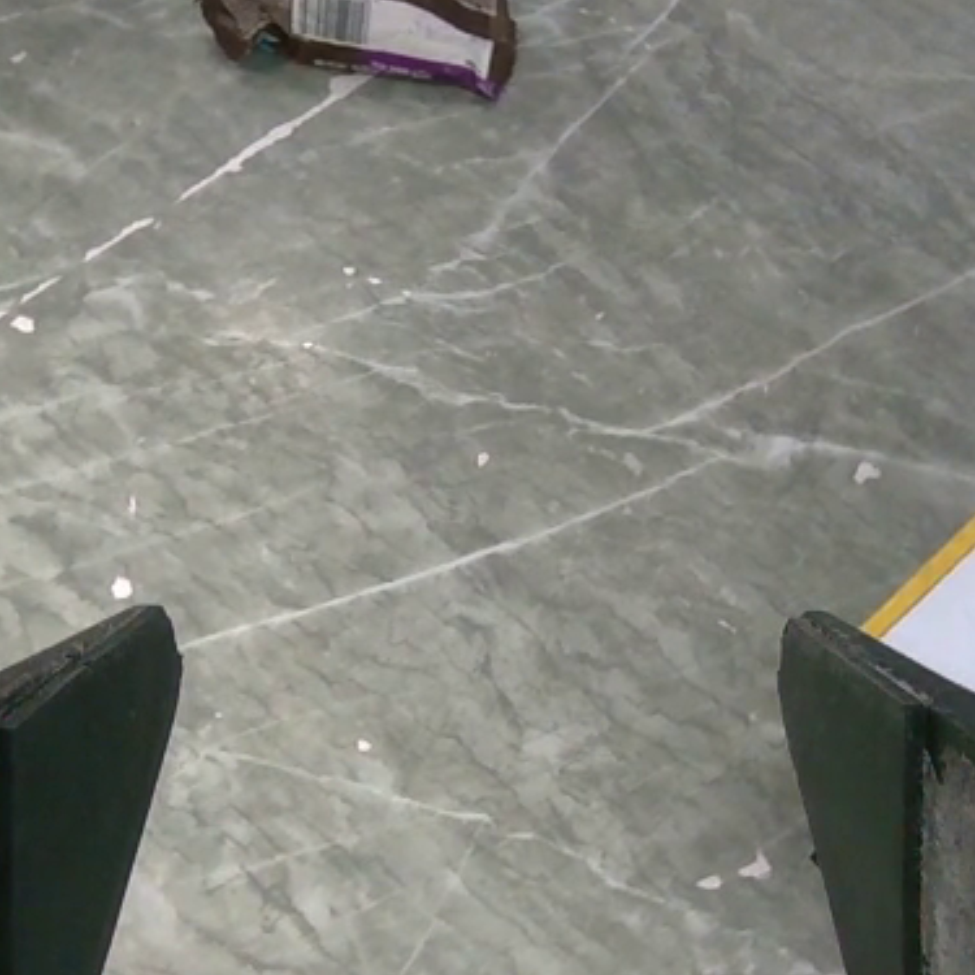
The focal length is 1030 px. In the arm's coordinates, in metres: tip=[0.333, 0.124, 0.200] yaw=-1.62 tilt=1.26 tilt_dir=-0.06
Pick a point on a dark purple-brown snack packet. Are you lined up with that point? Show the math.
Dark purple-brown snack packet: pixel (406, 19)
Going straight down, the gripper lands at: (472, 777)
Gap right in the image ≈ -0.033 m
Gap up in the image ≈ 0.293 m
Image right, in the arm's axes = (cos(yaw), sin(yaw)) = (cos(-1.62), sin(-1.62)) = (-0.049, -0.999)
Image up, in the arm's axes = (-sin(yaw), cos(yaw)) = (0.999, -0.049)
Move = gap right · image right + gap up · image up = -0.033 · (-0.049, -0.999) + 0.293 · (0.999, -0.049) = (0.294, 0.019) m
Goal = tip + move = (0.333, 0.124) + (0.294, 0.019) = (0.627, 0.143) m
Distance to move = √(0.294² + 0.019²) = 0.295 m
Lined up (within 0.02 m)? 0.295 ≥ 0.02, so no
